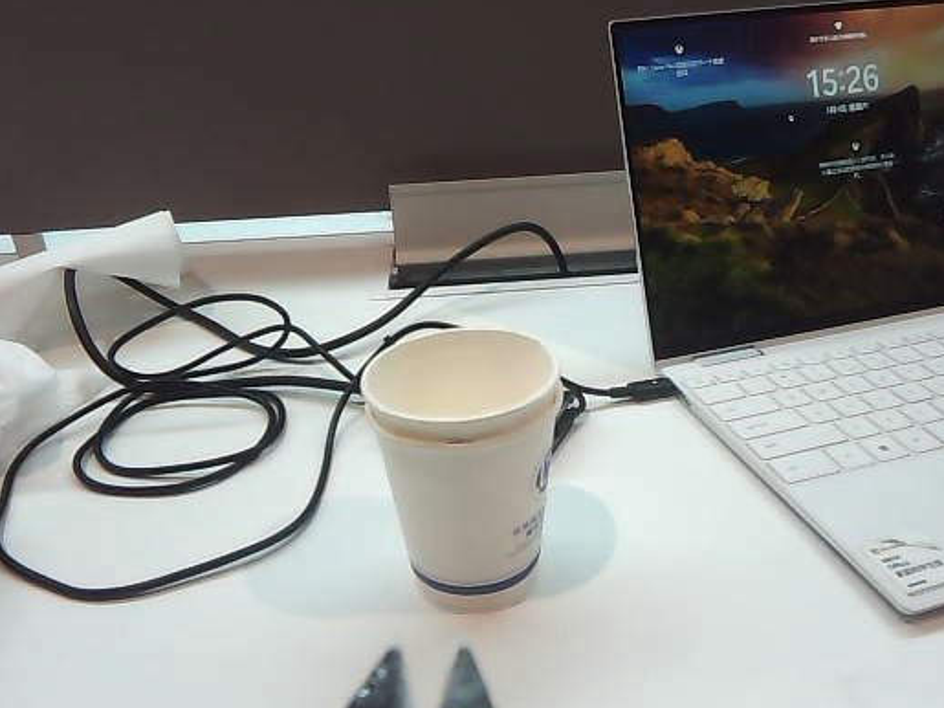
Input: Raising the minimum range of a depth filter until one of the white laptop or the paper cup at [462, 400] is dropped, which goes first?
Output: the paper cup
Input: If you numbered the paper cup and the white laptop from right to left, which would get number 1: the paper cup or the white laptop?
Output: the white laptop
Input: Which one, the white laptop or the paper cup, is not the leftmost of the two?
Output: the white laptop
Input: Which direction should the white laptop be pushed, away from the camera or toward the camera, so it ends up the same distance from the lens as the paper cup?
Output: toward the camera
